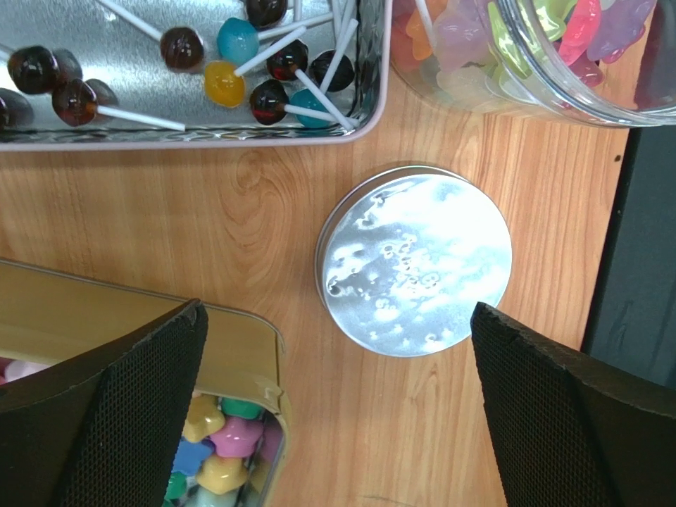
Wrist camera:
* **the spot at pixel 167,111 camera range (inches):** 6.5
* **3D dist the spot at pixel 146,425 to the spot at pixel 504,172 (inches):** 6.6
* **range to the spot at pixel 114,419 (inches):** 3.5
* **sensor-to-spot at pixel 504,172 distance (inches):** 7.8
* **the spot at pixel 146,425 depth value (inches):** 4.1
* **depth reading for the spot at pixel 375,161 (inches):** 7.4
